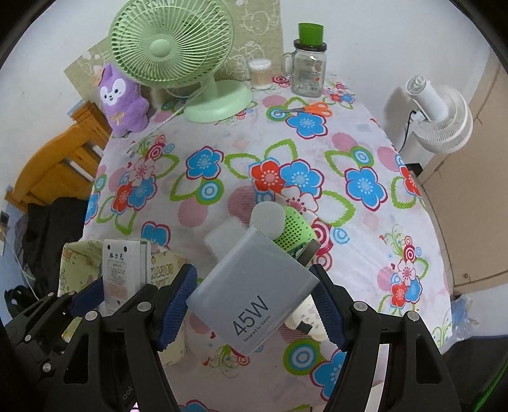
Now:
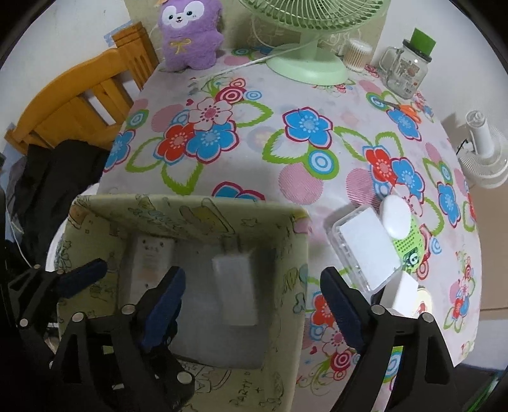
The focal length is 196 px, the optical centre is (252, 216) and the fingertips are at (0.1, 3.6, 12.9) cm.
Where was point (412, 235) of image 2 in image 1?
[297, 232]
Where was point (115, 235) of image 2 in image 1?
[90, 264]
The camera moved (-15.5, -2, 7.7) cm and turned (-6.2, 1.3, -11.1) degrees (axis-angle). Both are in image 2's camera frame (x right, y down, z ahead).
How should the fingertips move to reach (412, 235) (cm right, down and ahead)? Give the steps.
In image 1: (297, 232)
Lens distortion: too large to triangulate
Depth ~ 19.2 cm
Right of the camera ~ 20.9 cm
Down from the camera ~ 2.4 cm
Offset = (right, down, depth) - fingertips = (20.9, 2.4, 19.2) - (0.1, 3.6, 12.9) = (20.8, -1.2, 6.3) cm
Between the fingers? no
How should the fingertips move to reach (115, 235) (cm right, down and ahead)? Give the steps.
In image 1: (90, 264)
Lens distortion: too large to triangulate
Depth ~ 17.2 cm
Right of the camera ~ -14.7 cm
Down from the camera ~ 2.0 cm
Offset = (right, down, depth) - fingertips = (-14.7, 2.0, 17.2) - (0.1, 3.6, 12.9) = (-14.8, -1.6, 4.3) cm
Between the fingers? no
